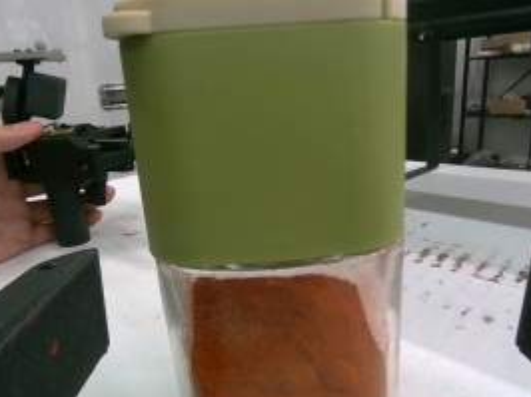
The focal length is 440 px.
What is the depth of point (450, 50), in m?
2.34
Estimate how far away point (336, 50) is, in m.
0.08
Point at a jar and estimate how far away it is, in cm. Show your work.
Position in the image: (278, 248)
Endpoints: (148, 239), (402, 239)
Span in pixels = 402 − 148 = 254 px
Physical span ≈ 5.7 cm
Depth = focal length × physical span ÷ span in pixels = 440 × 5.7 ÷ 254 = 9.9 cm
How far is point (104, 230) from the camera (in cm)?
36.3
